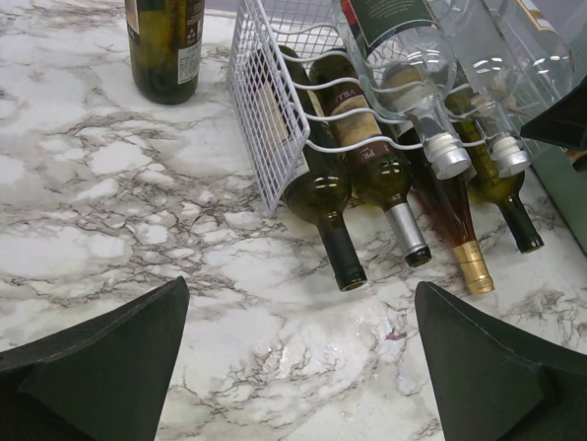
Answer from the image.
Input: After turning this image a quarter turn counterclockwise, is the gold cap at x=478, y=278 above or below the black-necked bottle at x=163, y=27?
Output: Above
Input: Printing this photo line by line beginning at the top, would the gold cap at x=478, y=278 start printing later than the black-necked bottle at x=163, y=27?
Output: Yes
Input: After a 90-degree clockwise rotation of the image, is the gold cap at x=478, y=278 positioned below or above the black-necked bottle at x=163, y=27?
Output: Below
